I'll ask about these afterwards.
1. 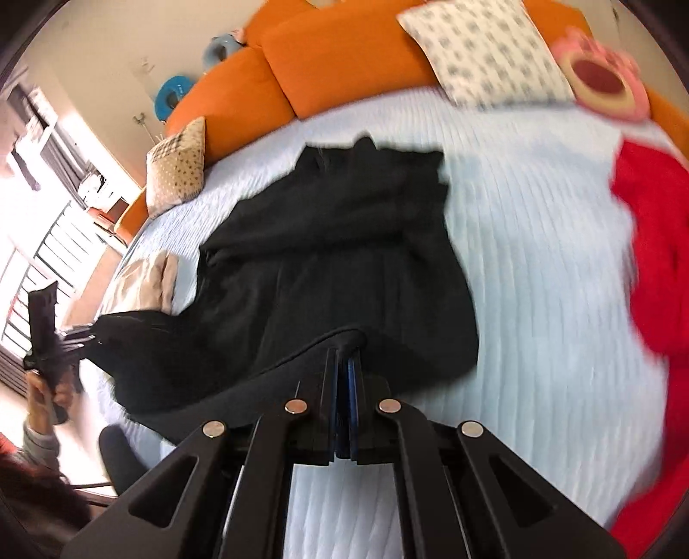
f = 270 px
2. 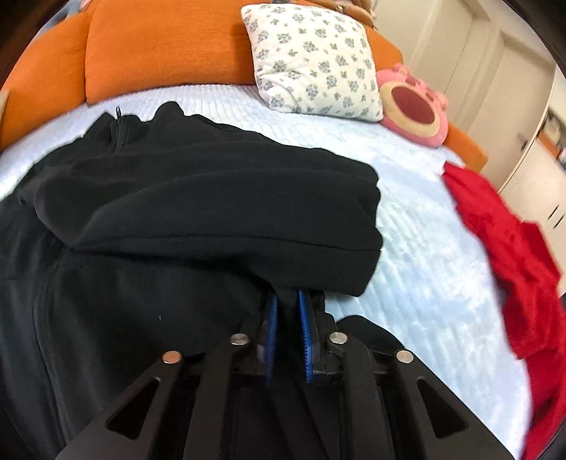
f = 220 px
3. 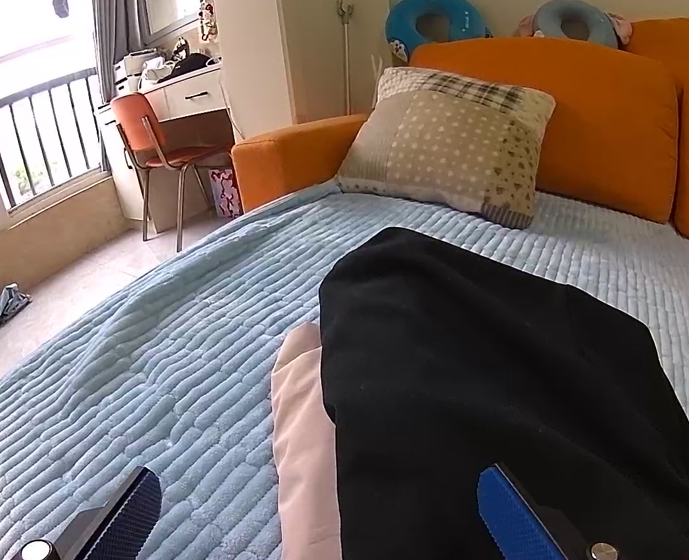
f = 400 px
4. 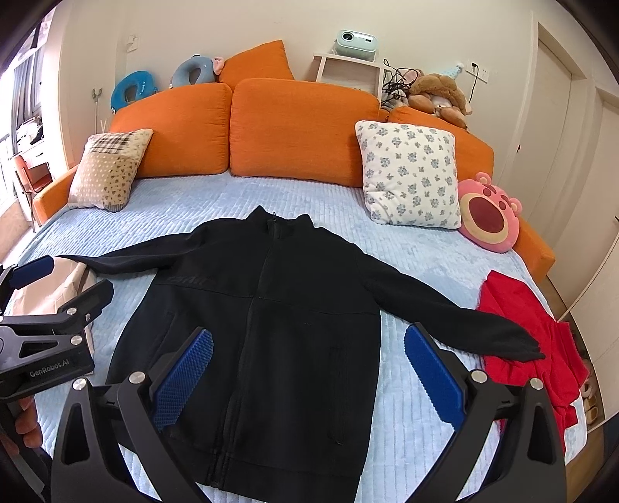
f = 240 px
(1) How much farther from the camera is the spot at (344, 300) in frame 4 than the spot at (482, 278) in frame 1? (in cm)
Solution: 16.6 centimeters
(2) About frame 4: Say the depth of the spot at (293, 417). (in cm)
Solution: around 29.4 centimeters
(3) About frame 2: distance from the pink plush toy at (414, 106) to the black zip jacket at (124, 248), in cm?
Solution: around 79.1 centimeters
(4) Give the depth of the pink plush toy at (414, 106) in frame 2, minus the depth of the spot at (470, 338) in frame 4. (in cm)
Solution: 10.9 centimeters
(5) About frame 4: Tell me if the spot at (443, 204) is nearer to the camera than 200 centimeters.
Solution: yes
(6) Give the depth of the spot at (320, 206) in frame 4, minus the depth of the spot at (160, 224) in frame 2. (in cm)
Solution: 71.2 centimeters
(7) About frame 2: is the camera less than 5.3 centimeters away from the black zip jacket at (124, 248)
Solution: no
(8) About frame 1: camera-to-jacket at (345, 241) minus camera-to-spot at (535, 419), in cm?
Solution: around 17.8 centimeters
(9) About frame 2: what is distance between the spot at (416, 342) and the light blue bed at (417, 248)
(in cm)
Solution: around 11.3 centimeters
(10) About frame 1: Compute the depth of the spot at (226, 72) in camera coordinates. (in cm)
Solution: around 67.2 centimeters
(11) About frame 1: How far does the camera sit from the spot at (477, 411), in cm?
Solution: around 22.4 centimeters
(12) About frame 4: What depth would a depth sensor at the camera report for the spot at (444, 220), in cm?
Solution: around 78.4 centimeters
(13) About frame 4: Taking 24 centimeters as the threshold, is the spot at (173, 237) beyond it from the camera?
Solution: yes
